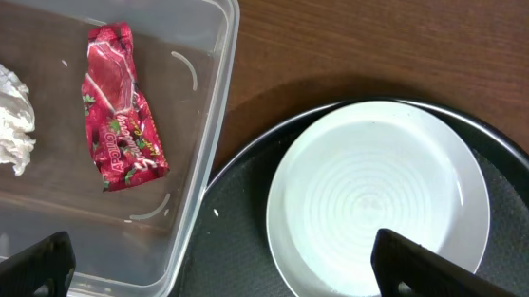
Must the end effector translate rightward to align with the red wrapper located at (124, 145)?
No.
What's the approach distance from the fingertips to the red wrapper, in metres?
0.152 metres.
